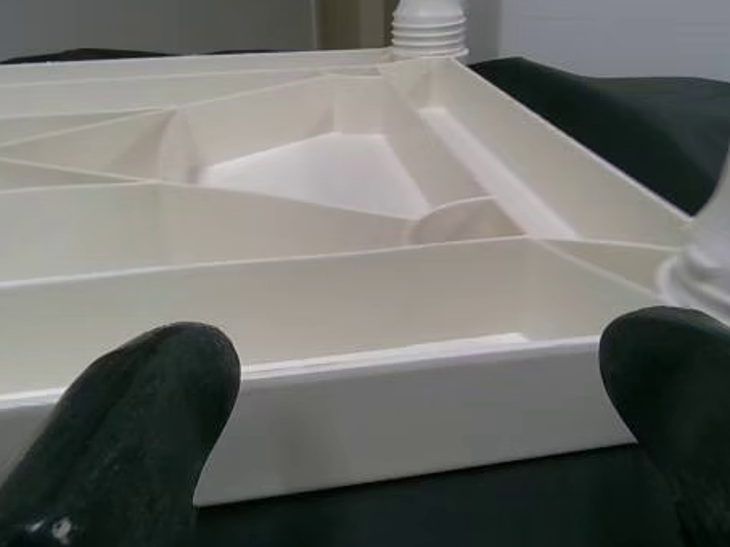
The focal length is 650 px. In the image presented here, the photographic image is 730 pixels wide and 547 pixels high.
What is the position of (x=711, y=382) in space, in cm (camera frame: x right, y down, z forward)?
(4.1, 1.3, 7.6)

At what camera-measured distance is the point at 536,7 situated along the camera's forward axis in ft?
1.572

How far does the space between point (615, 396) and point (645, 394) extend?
1.5 cm

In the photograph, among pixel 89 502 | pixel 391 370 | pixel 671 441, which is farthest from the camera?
pixel 391 370

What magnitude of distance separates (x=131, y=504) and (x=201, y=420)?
2.1cm

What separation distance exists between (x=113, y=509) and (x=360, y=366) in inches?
3.10

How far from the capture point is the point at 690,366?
80mm

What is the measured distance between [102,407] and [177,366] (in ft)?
0.048

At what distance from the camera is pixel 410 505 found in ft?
0.498

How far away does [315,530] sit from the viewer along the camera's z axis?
5.76 inches

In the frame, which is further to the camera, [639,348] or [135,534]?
[639,348]

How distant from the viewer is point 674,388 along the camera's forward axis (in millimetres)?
82

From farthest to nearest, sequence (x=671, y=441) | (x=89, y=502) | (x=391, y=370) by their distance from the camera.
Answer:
(x=391, y=370) → (x=671, y=441) → (x=89, y=502)

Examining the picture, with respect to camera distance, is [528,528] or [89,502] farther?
[528,528]

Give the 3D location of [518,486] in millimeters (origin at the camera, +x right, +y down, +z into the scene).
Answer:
(37, 51, 154)

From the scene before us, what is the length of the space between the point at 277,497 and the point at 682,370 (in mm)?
102

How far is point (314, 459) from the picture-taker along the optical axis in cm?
14.7

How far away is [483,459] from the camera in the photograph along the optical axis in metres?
0.156

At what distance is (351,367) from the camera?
13.7 centimetres

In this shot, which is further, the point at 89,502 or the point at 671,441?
the point at 671,441

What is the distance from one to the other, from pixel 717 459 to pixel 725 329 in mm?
21

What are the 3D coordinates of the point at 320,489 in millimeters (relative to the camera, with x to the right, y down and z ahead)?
(-10, 51, 154)

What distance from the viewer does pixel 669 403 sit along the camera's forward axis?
0.083 meters
